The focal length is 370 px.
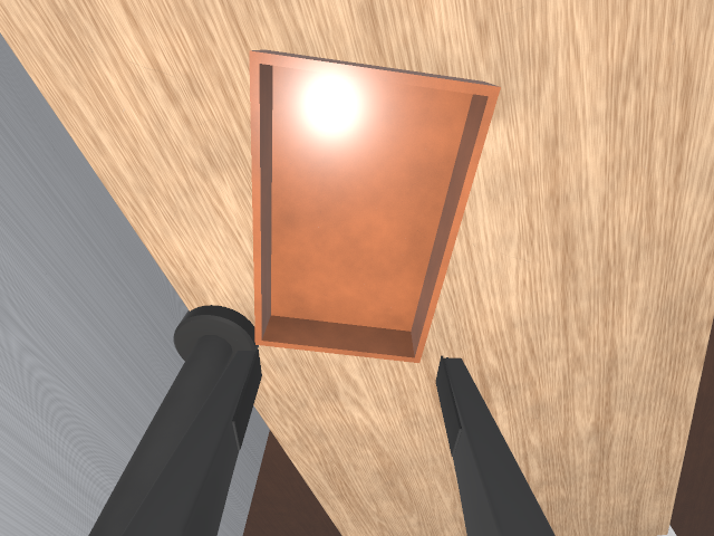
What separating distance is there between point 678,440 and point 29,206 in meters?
1.00

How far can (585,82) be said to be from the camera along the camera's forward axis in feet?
0.94

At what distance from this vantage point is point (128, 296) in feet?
2.37

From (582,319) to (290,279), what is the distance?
1.033 ft

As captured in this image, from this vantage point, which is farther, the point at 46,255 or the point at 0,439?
the point at 46,255

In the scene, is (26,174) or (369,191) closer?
(369,191)

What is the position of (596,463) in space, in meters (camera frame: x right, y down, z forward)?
(0.342, 0.280, 0.534)

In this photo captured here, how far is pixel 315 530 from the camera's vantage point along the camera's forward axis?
197.1 centimetres

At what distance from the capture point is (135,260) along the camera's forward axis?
762 mm

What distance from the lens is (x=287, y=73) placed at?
28.5 centimetres

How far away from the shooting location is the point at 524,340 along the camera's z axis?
0.42m

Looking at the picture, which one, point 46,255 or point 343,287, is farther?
point 46,255

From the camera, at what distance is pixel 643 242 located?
353 mm

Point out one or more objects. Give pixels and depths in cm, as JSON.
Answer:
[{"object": "tray", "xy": [357, 199], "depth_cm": 33.5}]

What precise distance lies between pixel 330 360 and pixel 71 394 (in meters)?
0.43

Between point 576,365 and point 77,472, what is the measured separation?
27.63 inches

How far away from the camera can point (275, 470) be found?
1693mm

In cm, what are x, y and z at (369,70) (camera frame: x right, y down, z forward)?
(0.8, -13.0, 24.7)
